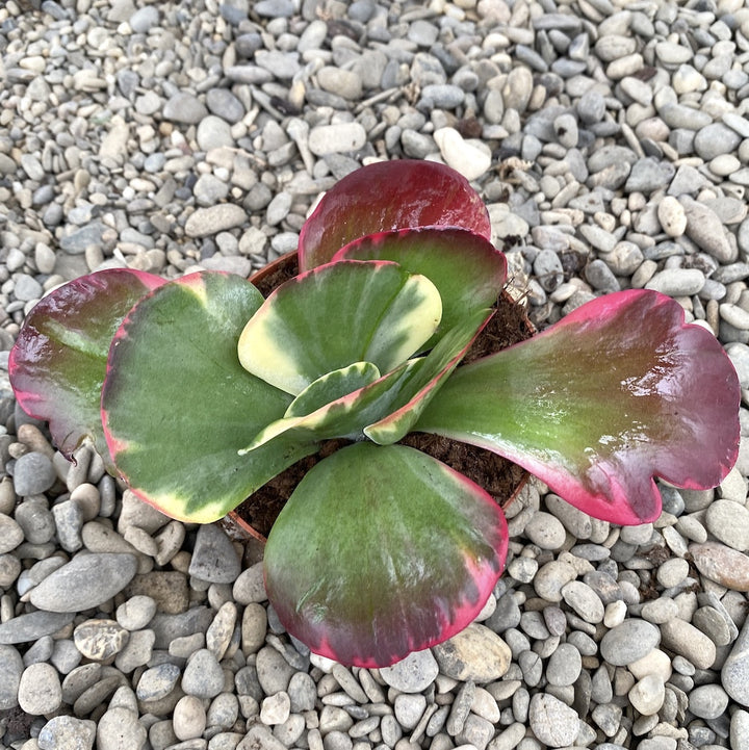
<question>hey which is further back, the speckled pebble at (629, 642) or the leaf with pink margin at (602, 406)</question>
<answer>speckled pebble</answer>
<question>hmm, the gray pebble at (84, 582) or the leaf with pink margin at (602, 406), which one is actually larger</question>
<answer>leaf with pink margin</answer>
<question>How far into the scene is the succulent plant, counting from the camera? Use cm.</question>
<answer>36.6</answer>
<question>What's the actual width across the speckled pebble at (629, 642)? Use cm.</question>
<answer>1.6</answer>
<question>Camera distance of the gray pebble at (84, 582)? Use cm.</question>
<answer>45.5</answer>
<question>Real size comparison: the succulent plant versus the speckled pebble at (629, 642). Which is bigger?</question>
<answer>succulent plant</answer>
